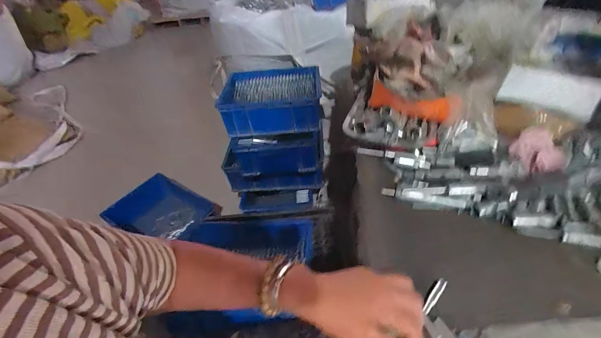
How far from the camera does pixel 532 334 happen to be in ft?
1.090

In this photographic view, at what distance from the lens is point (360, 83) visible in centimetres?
66.2

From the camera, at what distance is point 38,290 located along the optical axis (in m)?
0.201

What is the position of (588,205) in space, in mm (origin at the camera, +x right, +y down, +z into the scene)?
(448, 58, 423)

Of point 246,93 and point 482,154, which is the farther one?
point 246,93

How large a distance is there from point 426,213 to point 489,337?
7.58 inches

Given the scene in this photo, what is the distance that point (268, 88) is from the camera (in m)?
0.999

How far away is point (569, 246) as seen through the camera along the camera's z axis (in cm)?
40.7

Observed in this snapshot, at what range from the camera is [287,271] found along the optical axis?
34.1 cm

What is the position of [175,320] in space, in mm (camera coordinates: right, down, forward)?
(-253, 306, 549)

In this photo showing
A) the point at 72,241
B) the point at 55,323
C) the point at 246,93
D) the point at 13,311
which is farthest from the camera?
the point at 246,93

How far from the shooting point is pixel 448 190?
1.522 ft

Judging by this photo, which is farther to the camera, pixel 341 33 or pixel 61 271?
pixel 341 33

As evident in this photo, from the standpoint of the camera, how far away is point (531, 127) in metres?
0.495

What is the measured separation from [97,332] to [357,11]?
0.765 metres

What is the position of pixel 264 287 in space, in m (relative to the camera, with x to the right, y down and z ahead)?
(-0.044, 0.144, 0.329)

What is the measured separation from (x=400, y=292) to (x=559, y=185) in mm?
353

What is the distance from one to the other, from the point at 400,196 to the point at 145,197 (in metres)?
1.239

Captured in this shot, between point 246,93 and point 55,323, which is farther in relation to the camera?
point 246,93

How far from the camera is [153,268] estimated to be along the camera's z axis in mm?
323

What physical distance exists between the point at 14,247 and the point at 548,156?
2.284 feet

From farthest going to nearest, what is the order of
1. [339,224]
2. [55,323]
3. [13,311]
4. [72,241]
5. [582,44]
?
1. [339,224]
2. [582,44]
3. [72,241]
4. [55,323]
5. [13,311]

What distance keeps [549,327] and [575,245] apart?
0.487 feet
